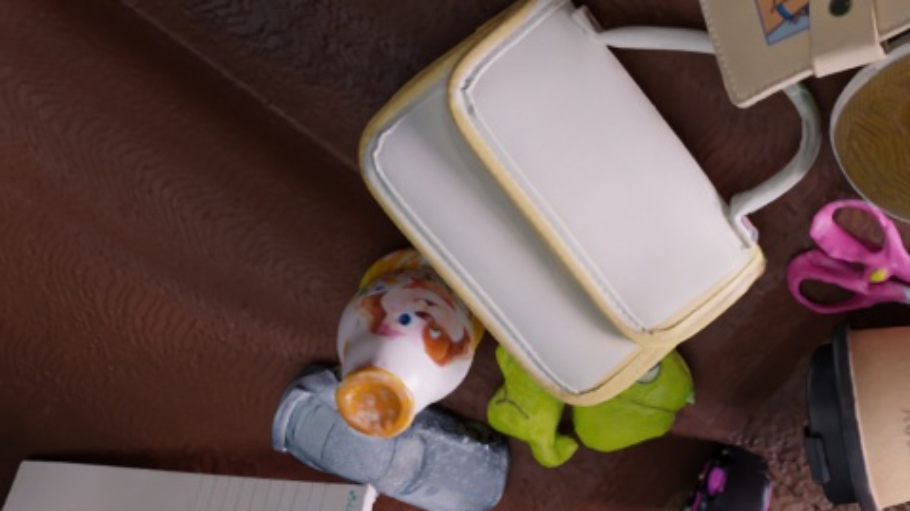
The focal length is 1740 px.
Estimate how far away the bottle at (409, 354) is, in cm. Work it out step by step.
Endpoints: (338, 413), (468, 308)
True span ≈ 7.7 cm
Apparent span = sqrt((468 - 338)^2 + (413 - 308)^2) = 167 px
Distance = focal length * true span / apparent span = 1740 * 7.7 / 167 = 80.2 cm
